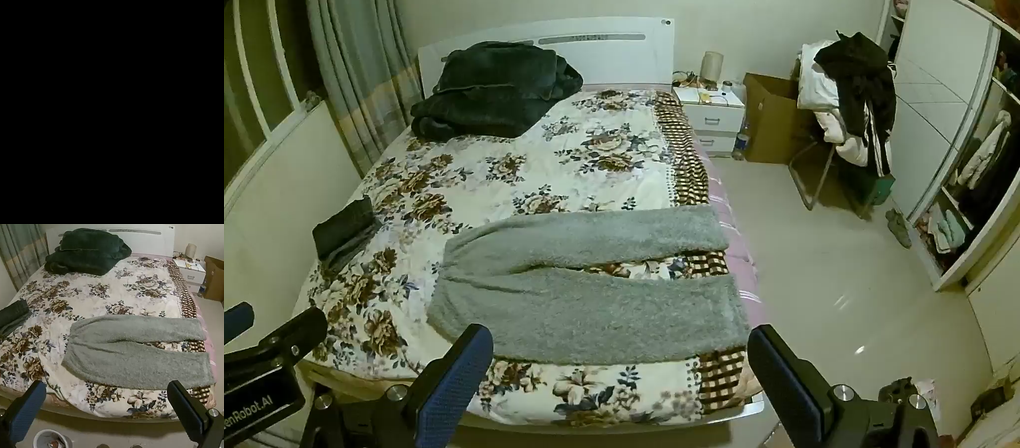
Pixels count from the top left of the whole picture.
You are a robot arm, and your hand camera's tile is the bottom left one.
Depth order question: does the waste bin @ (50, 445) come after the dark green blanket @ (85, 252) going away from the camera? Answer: No.
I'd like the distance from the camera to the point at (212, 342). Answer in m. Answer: 1.466 m.
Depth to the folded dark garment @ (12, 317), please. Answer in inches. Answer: 37.0 in.
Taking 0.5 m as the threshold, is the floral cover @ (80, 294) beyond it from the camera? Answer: Yes.
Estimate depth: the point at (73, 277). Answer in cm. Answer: 138.4 cm.
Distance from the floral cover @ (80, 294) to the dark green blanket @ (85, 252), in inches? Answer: 23.7 in.
